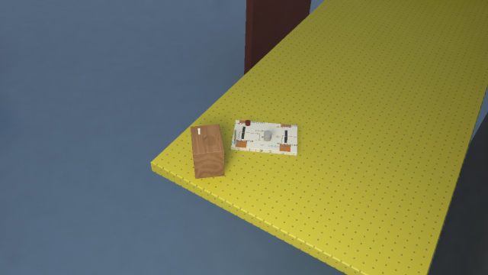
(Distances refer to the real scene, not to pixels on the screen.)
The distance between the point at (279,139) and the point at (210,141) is 17.3 cm.
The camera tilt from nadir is 46°.
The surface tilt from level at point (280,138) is 3°.
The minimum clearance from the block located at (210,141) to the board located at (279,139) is 2.4 cm.
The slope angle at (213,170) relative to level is 90°.
